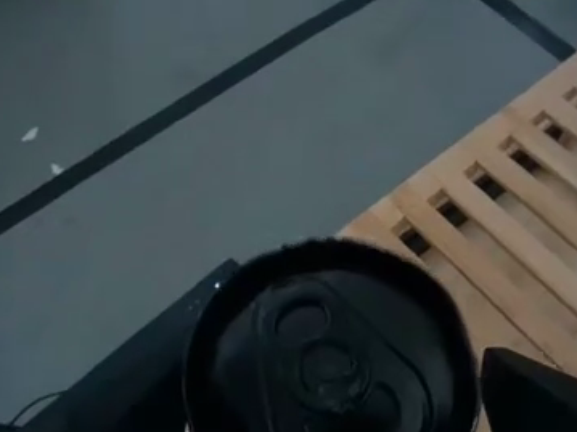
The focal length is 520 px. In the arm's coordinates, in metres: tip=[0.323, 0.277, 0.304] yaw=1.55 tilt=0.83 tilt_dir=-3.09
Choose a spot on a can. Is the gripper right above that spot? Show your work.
Can: pixel (331, 400)
Spot straight below the gripper: (350, 376)
Error right in the image ≈ -0.004 m
Error up in the image ≈ -0.010 m
Image right, in the arm's axes = (cos(yaw), sin(yaw)) = (cos(1.55), sin(1.55)) = (0.021, 1.000)
Image up, in the arm's axes = (-sin(yaw), cos(yaw)) = (-1.000, 0.021)
Move = error right × image right + error up × image up = -0.004 × (0.021, 1.000) + (-0.010) × (-1.000, 0.021) = (0.010, -0.004) m
Target = tip + move = (0.323, 0.277) + (0.010, -0.004) = (0.333, 0.273) m
Length of the move = √(0.010² + (-0.004)²) = 0.011 m
Lined up (within 0.02 m)? 0.011 < 0.02, so yes
